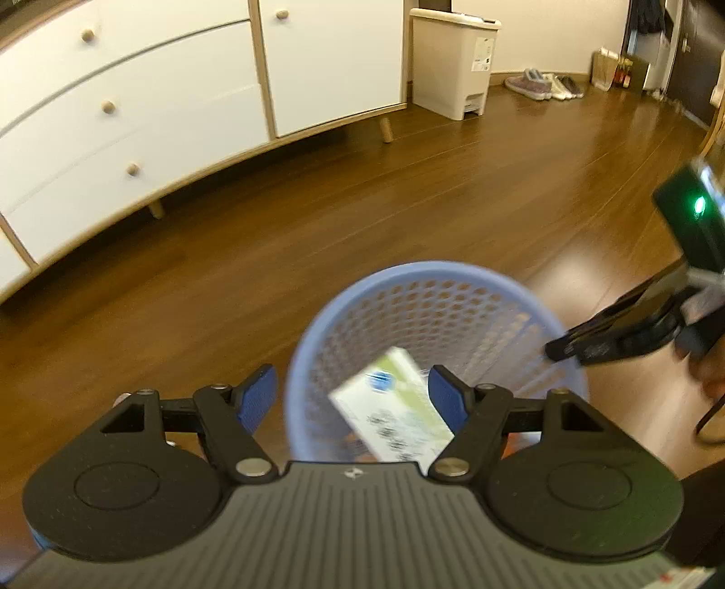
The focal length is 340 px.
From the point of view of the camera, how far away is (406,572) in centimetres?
3.5

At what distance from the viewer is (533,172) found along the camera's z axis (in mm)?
817

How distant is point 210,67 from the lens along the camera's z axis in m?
0.485

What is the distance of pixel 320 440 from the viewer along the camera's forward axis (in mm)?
241

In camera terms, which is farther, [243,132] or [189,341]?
[243,132]

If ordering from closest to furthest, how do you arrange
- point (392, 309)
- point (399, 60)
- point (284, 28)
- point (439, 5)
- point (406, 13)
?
point (392, 309) < point (284, 28) < point (406, 13) < point (399, 60) < point (439, 5)

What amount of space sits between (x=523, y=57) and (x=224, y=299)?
6.076 ft

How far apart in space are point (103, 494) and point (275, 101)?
0.726 metres

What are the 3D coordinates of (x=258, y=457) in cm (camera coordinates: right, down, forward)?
(-2.0, 3.6, 6.4)

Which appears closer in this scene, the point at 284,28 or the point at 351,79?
the point at 284,28

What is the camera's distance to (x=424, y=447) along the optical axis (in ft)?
0.827

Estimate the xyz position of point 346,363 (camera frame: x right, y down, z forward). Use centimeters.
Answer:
(-0.6, 6.9, 30.5)

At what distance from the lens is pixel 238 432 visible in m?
0.073

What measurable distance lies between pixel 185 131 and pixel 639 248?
1.075 m

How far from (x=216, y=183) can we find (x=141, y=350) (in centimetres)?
49.5

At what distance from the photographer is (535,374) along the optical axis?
27.2 centimetres

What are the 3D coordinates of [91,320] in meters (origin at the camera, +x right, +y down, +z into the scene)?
(-0.536, 0.067, 0.535)

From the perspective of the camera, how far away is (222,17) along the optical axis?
1.389ft

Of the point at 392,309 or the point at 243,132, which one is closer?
the point at 392,309

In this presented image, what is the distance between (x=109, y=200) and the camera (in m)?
0.525

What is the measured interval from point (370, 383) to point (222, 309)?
1.211 ft

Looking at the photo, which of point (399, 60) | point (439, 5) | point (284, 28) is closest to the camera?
point (284, 28)

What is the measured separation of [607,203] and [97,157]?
123.2 centimetres
